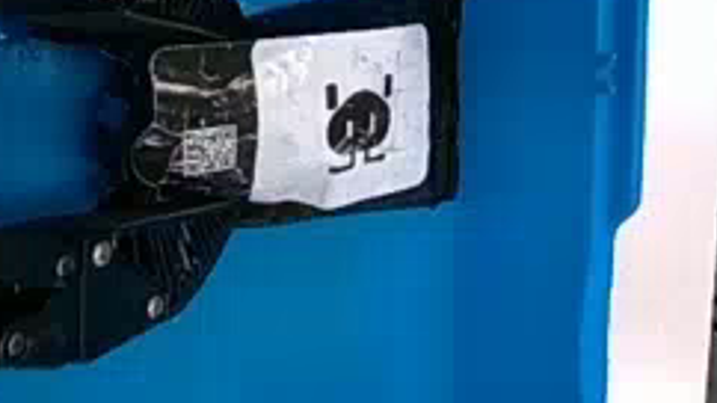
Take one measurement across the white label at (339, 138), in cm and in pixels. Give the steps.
Actual size ≈ 5.3 cm
Endpoints: (339, 34), (339, 205)
Size in pixels = 205 − 34 = 171 px
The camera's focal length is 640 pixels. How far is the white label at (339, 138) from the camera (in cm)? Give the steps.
Depth = focal length × actual size / size in pixels = 640 × 5.3 / 171 = 19.8 cm
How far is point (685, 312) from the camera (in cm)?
38.7
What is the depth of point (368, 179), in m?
0.208
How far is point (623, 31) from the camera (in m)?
0.207
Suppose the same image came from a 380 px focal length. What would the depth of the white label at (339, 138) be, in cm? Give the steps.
Depth = focal length × actual size / size in pixels = 380 × 5.3 / 171 = 11.8 cm
